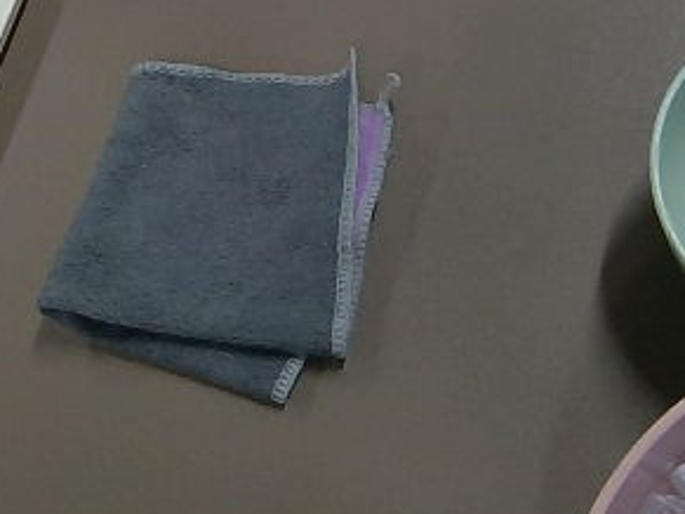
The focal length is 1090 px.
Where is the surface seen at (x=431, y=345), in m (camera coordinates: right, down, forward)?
(0.034, 0.033, 0.421)

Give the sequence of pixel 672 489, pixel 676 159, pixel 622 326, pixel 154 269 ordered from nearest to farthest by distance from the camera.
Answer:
pixel 672 489 → pixel 676 159 → pixel 622 326 → pixel 154 269

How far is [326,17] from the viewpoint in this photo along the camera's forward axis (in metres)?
0.484

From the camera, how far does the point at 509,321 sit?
420 mm

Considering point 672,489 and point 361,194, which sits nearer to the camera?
point 672,489

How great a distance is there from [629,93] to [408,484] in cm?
18.0

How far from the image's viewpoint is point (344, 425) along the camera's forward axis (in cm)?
41.6

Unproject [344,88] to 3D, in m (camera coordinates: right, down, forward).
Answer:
(0.001, -0.071, 0.459)

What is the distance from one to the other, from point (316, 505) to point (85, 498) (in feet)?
0.299

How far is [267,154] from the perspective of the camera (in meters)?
0.454

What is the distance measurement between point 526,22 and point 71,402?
0.812 ft

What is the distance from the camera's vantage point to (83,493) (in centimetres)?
42.3

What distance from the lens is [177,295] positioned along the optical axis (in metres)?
0.435

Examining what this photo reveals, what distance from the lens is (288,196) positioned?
0.444 m

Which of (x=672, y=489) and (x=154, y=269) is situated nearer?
(x=672, y=489)

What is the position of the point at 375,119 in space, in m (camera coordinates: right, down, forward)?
(0.013, -0.057, 0.447)

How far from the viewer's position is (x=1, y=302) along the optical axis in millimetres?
459

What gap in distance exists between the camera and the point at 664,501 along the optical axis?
1.045 ft

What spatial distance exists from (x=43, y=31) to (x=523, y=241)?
249mm

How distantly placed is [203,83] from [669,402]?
0.748 feet

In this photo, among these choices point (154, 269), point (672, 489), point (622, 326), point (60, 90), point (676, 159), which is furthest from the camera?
point (60, 90)

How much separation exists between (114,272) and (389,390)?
0.398 ft

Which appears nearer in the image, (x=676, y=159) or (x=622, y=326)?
(x=676, y=159)
